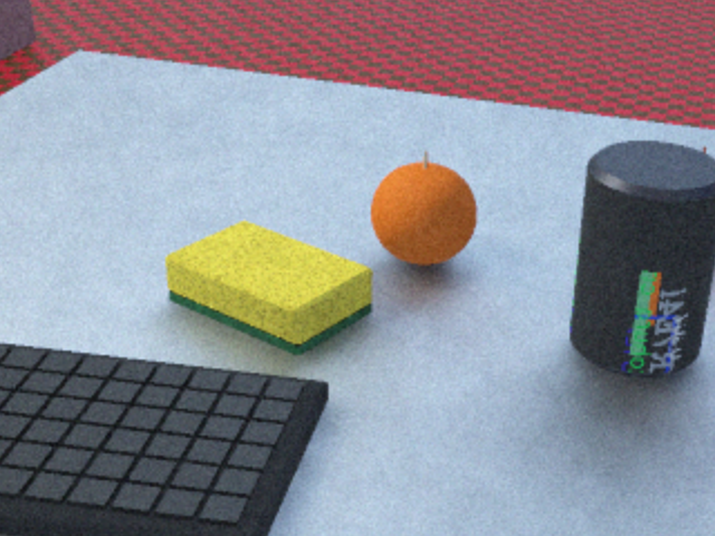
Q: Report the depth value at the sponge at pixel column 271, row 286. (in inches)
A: 26.1 inches.
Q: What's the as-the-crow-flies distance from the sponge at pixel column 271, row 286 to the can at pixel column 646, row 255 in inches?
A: 8.0 inches.
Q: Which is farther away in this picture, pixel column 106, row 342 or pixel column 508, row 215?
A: Pixel column 508, row 215.
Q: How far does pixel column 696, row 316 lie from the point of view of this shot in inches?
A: 24.5 inches.
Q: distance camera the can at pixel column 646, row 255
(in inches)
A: 23.6 inches.
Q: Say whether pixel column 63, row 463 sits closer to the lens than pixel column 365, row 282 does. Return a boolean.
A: True
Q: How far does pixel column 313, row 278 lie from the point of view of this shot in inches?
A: 26.4 inches.
